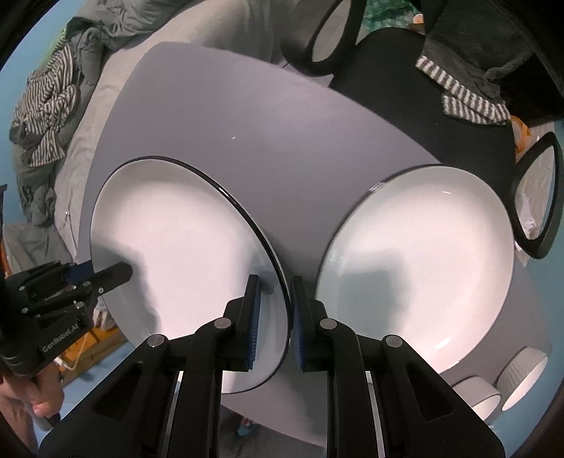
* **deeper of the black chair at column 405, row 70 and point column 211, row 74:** black chair at column 405, row 70
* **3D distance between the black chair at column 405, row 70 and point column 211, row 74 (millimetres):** 386
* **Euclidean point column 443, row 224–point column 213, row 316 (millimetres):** 181
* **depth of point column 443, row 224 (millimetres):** 126
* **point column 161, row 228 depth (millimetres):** 137
